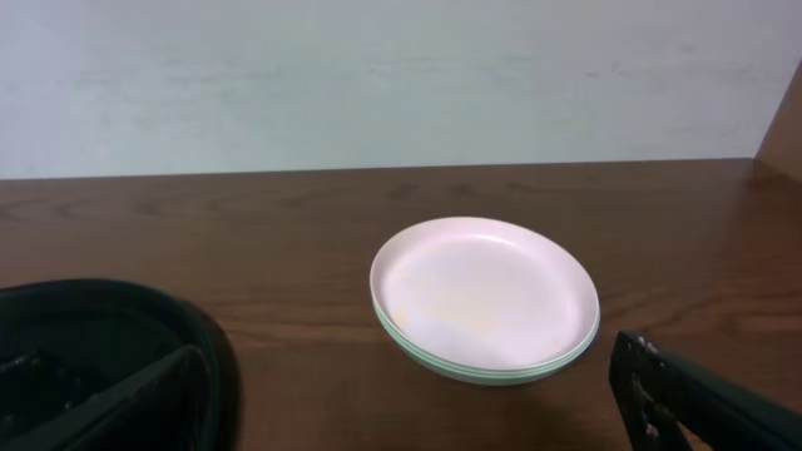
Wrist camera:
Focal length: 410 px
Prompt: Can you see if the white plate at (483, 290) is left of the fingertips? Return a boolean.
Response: false

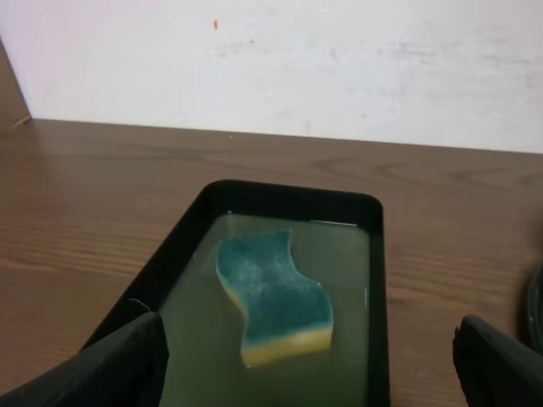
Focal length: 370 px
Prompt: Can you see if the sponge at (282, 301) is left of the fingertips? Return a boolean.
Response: true

